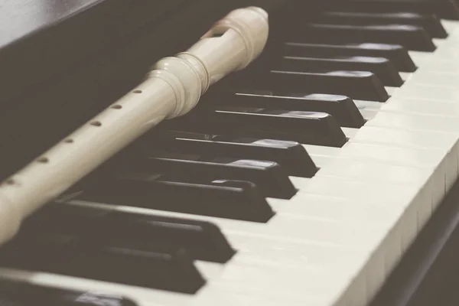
The white piano key located at (405,157) lies at roughly 20.6 inches from the camera.
Along the camera's viewing axis, pixel (60,122) is 20.3 inches out.
As for pixel (458,53) and pixel (37,43), the farther away is pixel (458,53).
